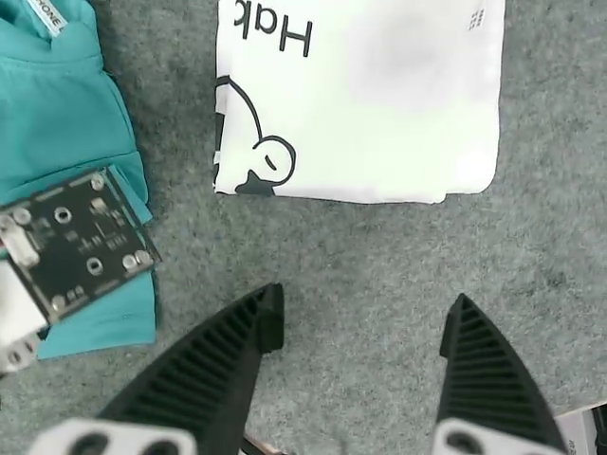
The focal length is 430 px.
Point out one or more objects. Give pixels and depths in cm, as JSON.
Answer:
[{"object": "folded white shirt", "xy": [379, 96], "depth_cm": 23.8}]

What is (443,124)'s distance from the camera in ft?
0.79

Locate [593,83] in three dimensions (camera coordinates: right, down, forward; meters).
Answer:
(0.176, -0.090, 0.268)

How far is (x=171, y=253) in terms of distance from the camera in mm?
258

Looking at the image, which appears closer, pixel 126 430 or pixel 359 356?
pixel 126 430

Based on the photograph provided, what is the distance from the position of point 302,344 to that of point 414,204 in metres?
0.12

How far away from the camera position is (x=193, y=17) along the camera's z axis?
23.7 centimetres

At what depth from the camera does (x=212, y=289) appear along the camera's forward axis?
0.870ft

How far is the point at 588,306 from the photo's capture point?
0.976 ft

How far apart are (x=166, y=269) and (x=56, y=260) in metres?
0.13

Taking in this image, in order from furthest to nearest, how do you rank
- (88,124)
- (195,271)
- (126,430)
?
1. (195,271)
2. (88,124)
3. (126,430)

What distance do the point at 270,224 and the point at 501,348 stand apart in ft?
0.59

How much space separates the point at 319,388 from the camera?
11.10 inches

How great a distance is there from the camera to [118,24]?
234 mm

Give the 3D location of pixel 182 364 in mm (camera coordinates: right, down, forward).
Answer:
(-29, 30, 94)

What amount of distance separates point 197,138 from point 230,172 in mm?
33

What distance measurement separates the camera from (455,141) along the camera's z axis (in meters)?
0.24

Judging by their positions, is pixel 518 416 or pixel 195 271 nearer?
pixel 518 416
